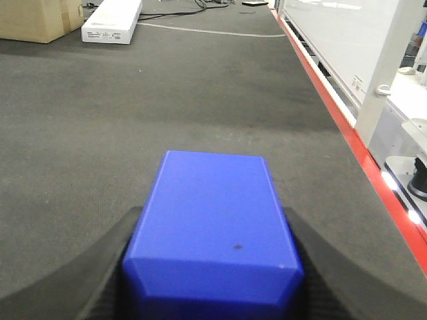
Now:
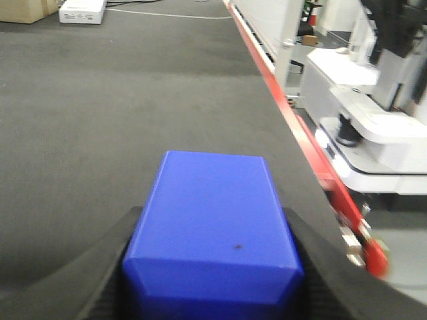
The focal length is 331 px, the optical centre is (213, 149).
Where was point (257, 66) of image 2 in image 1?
[329, 113]
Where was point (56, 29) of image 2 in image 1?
[75, 51]
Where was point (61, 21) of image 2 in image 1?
[83, 39]
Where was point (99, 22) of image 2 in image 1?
[128, 42]
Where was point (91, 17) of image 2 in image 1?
[118, 36]
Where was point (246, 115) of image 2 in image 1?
[331, 216]
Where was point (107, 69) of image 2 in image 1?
[130, 116]
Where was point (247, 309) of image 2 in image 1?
on the gripper
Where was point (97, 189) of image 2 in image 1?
out of view
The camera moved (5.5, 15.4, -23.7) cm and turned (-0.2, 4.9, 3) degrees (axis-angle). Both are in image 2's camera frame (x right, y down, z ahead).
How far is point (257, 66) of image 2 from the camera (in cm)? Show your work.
Same point in image 1: (329, 113)
Lens distortion: small
With the camera's turn undone = (329, 113) rotated by (0.2, -4.9, -3) degrees = (296, 108)
Disparity in y = 108 - 66 = 42 px
Pixels from centre = 108 - 149 = -41 px
Depth = (focal length × move down - pixels from centre × move ahead) / disparity = (331 × 15.4 - (-41) × (-23.7)) / 42 = (5097.4 - 971.7) / 42 = 4125.7 / 42 = 98.2 cm
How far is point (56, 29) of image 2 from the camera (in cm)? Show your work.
Same point in image 1: (75, 51)
Lens distortion: small
With the camera's turn undone = (75, 51) rotated by (0.2, -4.9, -3) degrees = (35, 54)
Disparity in y = 54 - 29 = 25 px
Pixels from centre = 54 - 149 = -95 px
Depth = (focal length × move down - pixels from centre × move ahead) / disparity = (331 × 15.4 - (-95) × (-23.7)) / 25 = (5097.4 - 2251.5) / 25 = 2845.9 / 25 = 113.8 cm
